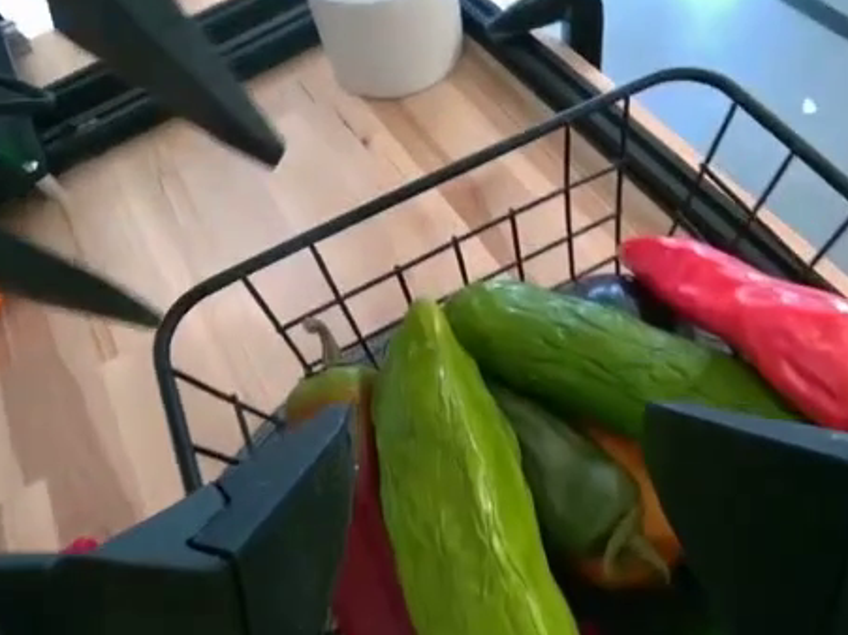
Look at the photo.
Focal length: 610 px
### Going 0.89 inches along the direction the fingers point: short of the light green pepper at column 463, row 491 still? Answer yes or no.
yes

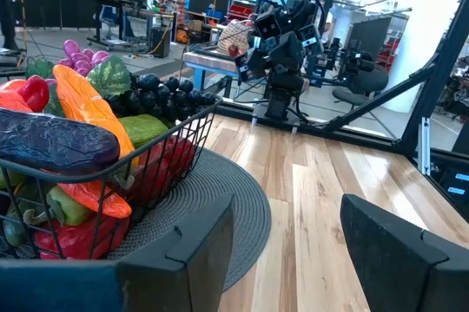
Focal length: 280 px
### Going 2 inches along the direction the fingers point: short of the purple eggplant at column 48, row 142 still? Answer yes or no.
yes

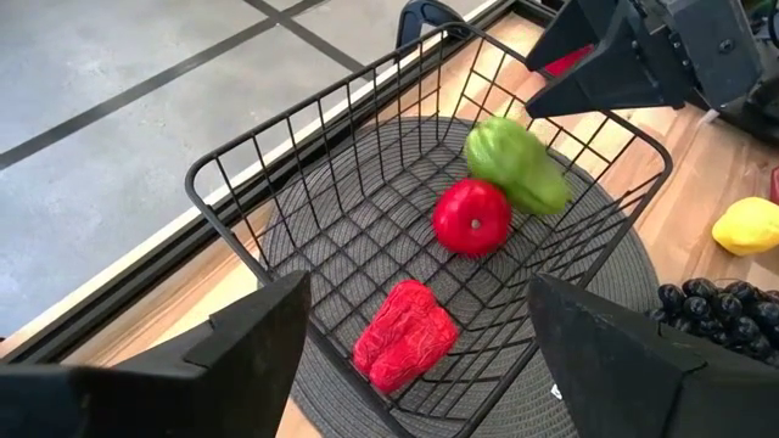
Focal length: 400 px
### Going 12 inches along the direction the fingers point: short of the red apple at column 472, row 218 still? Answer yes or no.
no

